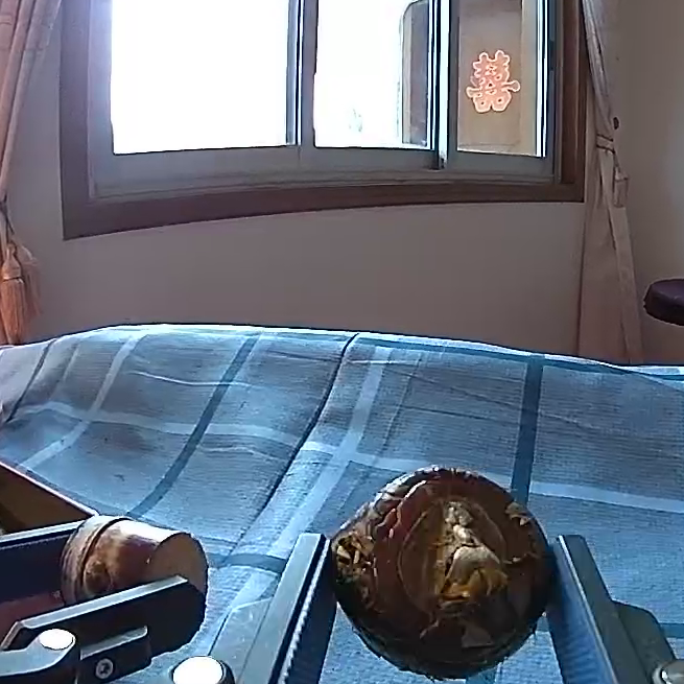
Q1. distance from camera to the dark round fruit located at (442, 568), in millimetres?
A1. 104 millimetres

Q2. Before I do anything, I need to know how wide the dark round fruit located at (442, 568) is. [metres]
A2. 0.037 metres

